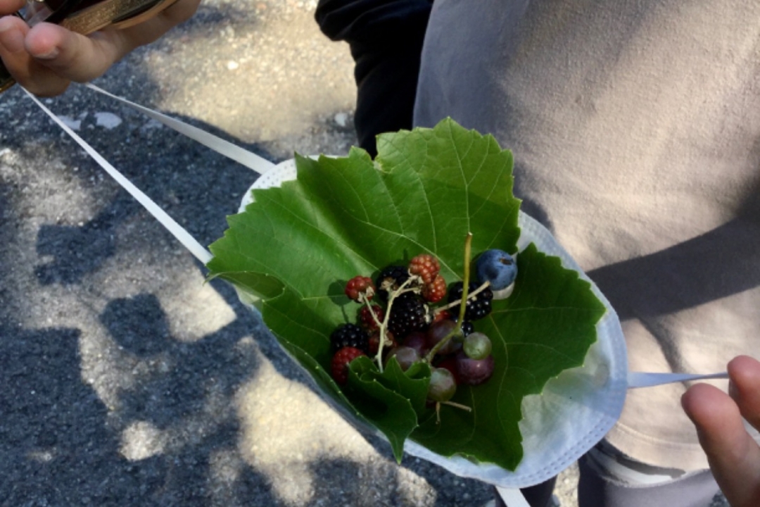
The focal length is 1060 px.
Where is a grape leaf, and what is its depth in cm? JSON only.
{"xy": [393, 232], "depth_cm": 43.6}
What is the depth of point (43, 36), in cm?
45.3
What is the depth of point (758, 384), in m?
0.373
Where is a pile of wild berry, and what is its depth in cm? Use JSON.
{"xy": [425, 321], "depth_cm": 43.0}
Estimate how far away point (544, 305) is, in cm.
41.3
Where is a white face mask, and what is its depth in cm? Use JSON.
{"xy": [559, 401], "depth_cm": 40.6}
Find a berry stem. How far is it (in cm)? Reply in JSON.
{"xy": [461, 301], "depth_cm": 41.2}
